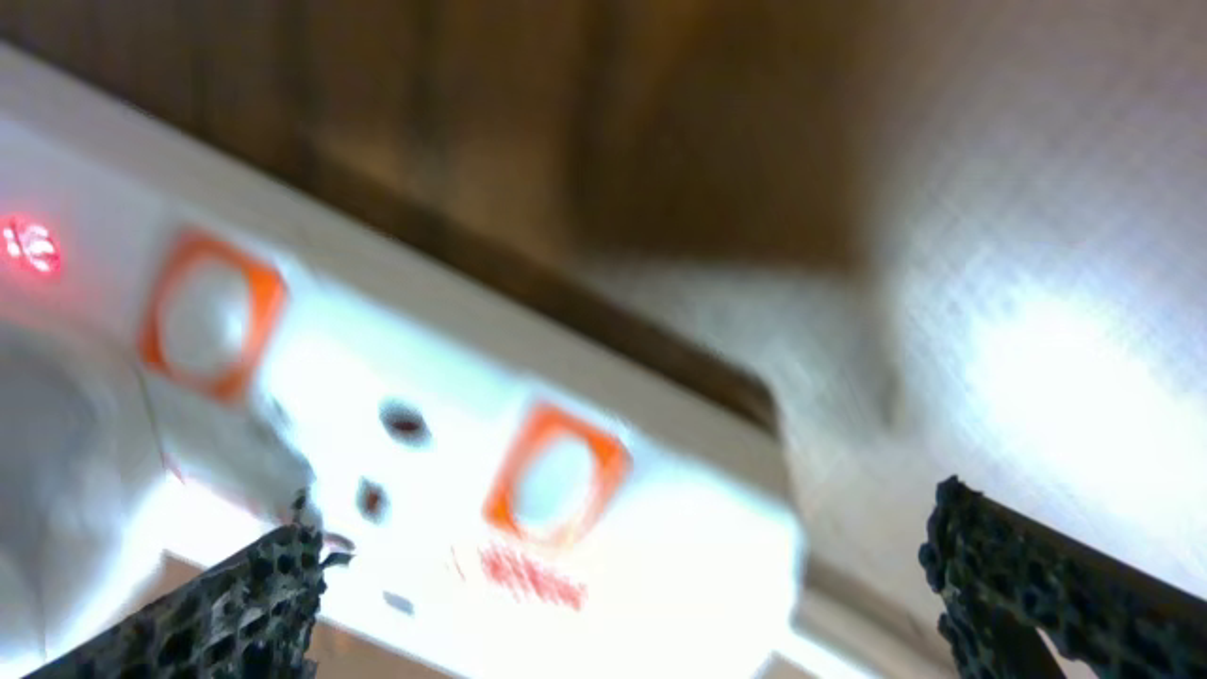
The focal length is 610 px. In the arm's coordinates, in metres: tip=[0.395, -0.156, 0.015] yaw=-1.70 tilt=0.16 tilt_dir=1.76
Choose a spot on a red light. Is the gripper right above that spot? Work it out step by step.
Red light: at (29, 246)
Where the gripper would land: (596, 561)
Offset right in the picture: about -0.078 m
Offset up in the picture: about 0.047 m
Picture right, in the arm's axes = (cos(yaw), sin(yaw)) = (cos(-1.70), sin(-1.70)) = (-0.129, -0.992)
Picture up, in the arm's axes = (-sin(yaw), cos(yaw)) = (0.992, -0.129)
Move = offset right * picture right + offset up * picture up = -0.078 * (-0.129, -0.992) + 0.047 * (0.992, -0.129) = (0.057, 0.071) m
New position = tip + move = (0.395, -0.156) + (0.057, 0.071) = (0.452, -0.085) m
Distance to move = sqrt(0.057^2 + 0.071^2) = 0.091 m
Lined up (within 0.02 m)? 0.091 >= 0.02, so no
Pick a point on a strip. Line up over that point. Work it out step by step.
Strip: at (564, 529)
Where the gripper would land: (596, 561)
Offset right in the picture: about -0.004 m
Offset up in the picture: about 0.008 m
Picture right, in the arm's axes = (cos(yaw), sin(yaw)) = (cos(-1.70), sin(-1.70)) = (-0.129, -0.992)
Picture up, in the arm's axes = (-sin(yaw), cos(yaw)) = (0.992, -0.129)
Move = offset right * picture right + offset up * picture up = -0.004 * (-0.129, -0.992) + 0.008 * (0.992, -0.129) = (0.008, 0.003) m
New position = tip + move = (0.395, -0.156) + (0.008, 0.003) = (0.403, -0.153) m
Distance to move = sqrt(0.008^2 + 0.003^2) = 0.009 m
Lined up before the move (within 0.02 m)? 0.009 < 0.02, so yes
